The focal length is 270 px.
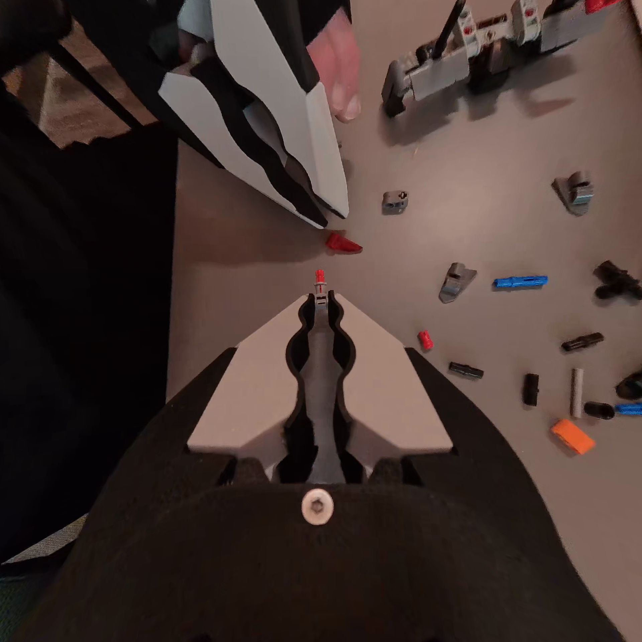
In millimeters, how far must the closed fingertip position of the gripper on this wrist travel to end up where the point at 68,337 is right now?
146

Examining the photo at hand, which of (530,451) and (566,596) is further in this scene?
(530,451)

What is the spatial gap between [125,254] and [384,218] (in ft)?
0.59

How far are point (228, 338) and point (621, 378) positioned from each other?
0.711 feet

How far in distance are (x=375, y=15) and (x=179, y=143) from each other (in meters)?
0.17

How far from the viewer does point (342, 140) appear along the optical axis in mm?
185

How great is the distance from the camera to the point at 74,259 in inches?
6.52

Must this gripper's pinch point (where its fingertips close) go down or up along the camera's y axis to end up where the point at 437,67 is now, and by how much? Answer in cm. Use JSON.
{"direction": "up", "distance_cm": 12.6}

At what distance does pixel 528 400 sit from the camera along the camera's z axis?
0.14 m

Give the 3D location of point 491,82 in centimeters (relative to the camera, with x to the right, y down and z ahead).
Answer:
(10.0, -13.9, 15.7)

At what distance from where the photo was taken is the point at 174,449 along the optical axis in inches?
2.46

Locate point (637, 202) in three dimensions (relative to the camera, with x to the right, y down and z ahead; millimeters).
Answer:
(166, -62, 141)

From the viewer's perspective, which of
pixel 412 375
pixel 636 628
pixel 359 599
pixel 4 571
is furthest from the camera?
pixel 4 571

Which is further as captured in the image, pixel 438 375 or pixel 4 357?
pixel 4 357

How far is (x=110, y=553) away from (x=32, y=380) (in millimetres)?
145

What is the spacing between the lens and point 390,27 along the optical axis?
0.19 meters

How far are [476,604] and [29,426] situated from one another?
199 millimetres

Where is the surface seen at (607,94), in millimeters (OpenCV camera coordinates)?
(162, -128, 152)

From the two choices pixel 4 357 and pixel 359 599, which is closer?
pixel 359 599

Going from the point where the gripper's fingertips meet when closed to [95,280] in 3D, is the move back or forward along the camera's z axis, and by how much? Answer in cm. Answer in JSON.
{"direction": "forward", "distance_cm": 1.9}

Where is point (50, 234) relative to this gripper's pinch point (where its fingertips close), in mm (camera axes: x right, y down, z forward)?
(-162, -37, 8)

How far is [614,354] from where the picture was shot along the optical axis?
0.13 meters

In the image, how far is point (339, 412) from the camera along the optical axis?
7.5cm

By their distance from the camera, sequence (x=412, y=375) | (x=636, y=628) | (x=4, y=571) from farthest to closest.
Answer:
1. (x=4, y=571)
2. (x=636, y=628)
3. (x=412, y=375)

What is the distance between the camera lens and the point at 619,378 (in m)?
0.13

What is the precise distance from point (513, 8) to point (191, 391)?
250 millimetres

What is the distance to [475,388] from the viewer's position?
14.6 cm
